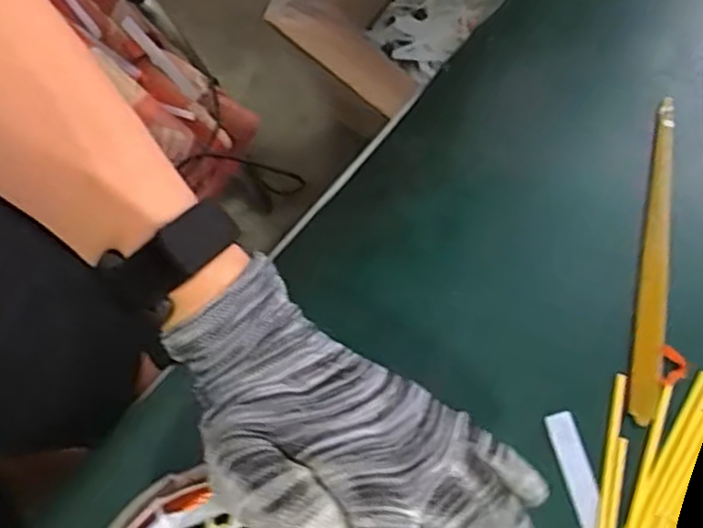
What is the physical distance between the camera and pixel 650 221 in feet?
1.532

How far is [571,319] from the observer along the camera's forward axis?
45.0cm

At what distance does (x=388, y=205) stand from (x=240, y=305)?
216 mm

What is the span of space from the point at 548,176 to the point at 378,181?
0.114m

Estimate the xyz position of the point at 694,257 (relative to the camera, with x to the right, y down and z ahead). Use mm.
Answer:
(222, -4, 461)

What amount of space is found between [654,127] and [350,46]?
0.565m

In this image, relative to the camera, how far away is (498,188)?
0.478 metres

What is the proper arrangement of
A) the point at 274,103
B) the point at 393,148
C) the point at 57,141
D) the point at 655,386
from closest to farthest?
the point at 57,141 → the point at 655,386 → the point at 393,148 → the point at 274,103

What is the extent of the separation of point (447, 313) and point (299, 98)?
0.920 metres

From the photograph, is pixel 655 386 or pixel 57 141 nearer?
pixel 57 141

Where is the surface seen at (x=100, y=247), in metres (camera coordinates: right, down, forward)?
(-0.098, -0.007, 0.278)

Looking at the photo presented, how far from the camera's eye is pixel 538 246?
46.2 centimetres

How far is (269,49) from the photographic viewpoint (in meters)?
1.309

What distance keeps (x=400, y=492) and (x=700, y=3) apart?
0.429 meters

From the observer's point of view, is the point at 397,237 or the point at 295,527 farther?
the point at 397,237

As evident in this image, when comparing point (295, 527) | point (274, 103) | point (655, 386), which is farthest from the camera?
point (274, 103)

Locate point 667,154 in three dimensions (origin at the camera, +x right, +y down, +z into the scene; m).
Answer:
(0.213, -0.074, 0.480)

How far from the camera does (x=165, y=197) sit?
0.283 metres

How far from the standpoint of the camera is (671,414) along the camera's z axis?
0.431 metres

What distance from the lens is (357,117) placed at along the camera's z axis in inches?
34.82

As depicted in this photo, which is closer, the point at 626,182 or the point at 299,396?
the point at 299,396

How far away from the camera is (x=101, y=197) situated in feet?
0.882

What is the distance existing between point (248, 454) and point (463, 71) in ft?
1.133
